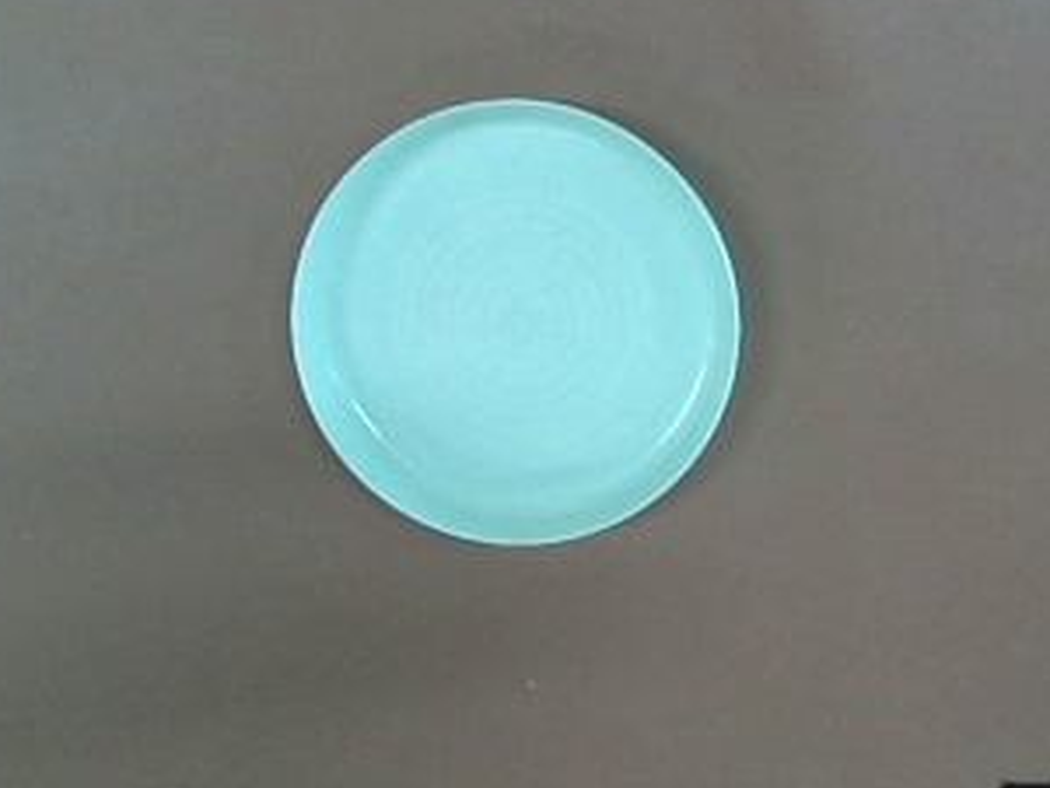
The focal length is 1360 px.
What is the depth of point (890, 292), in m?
0.57
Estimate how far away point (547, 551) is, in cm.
58.4
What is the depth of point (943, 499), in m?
0.58
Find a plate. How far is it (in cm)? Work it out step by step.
Position in the image: (512, 302)
Edge pixels: (357, 164), (673, 481)
Size in the image = sqrt((673 - 357)^2 + (481 - 164)^2) = 448 px
Actual size: about 18.6 cm
Depth = focal length * actual size / size in the image = 1360 * 18.6 / 448 = 56.5 cm
